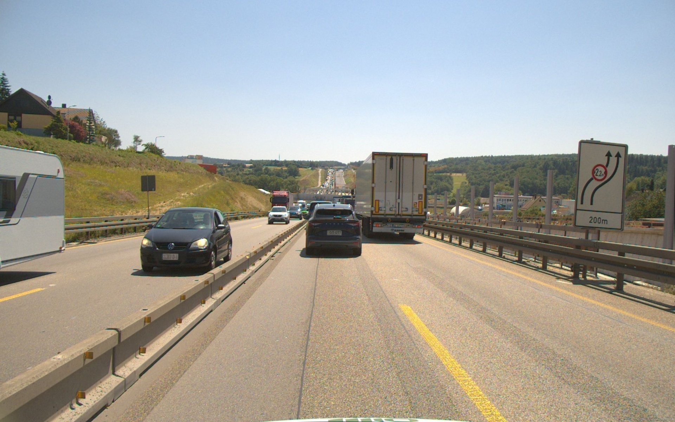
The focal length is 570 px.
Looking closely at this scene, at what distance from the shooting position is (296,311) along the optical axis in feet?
27.7

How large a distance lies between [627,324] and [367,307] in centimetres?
369

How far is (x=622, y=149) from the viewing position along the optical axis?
13.7 meters

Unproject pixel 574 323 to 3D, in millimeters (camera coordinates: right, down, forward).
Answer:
(3169, 1518, 7785)

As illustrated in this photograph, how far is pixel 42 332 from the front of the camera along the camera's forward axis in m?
6.78

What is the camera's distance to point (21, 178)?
11022mm

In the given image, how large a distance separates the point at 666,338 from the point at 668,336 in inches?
7.9

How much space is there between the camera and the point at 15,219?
10820 millimetres

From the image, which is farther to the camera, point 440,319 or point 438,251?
point 438,251

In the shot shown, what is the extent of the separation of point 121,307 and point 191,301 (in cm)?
190

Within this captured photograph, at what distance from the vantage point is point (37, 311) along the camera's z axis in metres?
8.15

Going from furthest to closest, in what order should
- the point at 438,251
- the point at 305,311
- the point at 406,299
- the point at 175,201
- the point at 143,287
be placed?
1. the point at 175,201
2. the point at 438,251
3. the point at 143,287
4. the point at 406,299
5. the point at 305,311

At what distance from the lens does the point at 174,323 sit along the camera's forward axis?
21.0ft

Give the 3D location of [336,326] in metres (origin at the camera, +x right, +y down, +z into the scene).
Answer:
(-0.09, 1.48, 7.41)

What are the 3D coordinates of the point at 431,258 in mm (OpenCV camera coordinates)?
(2732, 1504, 17547)

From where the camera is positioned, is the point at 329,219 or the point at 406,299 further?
the point at 329,219

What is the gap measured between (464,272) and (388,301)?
512 centimetres

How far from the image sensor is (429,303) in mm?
9243

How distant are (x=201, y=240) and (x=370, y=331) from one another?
734 cm

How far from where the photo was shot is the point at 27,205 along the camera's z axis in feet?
37.1

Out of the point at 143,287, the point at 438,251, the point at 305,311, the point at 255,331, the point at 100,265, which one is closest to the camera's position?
the point at 255,331

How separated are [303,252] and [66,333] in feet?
40.7

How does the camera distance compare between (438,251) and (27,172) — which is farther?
(438,251)
